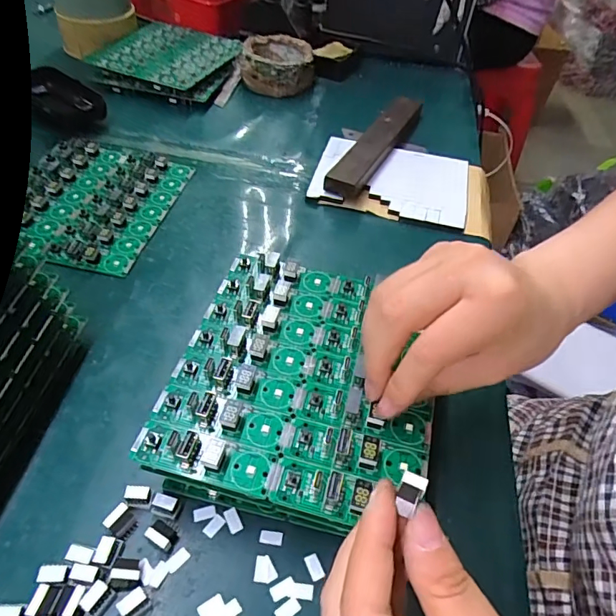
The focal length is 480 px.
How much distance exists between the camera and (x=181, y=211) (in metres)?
0.408

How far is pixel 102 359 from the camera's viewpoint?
305 mm

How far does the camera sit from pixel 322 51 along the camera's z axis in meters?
0.595

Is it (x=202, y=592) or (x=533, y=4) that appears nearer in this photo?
(x=202, y=592)

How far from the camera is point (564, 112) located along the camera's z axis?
85.13 inches

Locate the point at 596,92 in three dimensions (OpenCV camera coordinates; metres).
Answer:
(1.411, -1.057, 2.327)

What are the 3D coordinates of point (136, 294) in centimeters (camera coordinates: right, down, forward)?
(-12.4, -1.0, 34.2)

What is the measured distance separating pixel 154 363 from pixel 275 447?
0.381 feet

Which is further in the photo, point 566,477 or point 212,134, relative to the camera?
point 212,134

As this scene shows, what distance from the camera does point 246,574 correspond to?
0.230m

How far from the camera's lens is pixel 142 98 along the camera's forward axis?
52.4cm

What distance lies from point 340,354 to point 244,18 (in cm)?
52.5

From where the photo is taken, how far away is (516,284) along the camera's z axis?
205 millimetres

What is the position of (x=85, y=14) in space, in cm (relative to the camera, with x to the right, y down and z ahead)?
(-25.3, -33.4, 54.1)

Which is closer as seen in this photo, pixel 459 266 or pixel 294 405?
pixel 459 266

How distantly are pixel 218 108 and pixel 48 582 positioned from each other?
465 mm

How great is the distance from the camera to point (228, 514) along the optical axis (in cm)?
24.5

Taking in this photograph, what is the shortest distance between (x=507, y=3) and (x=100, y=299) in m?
1.336

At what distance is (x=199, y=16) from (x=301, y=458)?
2.048 feet

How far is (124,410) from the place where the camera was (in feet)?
0.923

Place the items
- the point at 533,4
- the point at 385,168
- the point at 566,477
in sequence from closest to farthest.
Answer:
1. the point at 566,477
2. the point at 385,168
3. the point at 533,4

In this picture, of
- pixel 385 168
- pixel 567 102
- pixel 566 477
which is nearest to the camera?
pixel 566 477

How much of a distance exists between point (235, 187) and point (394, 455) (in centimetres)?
29.5
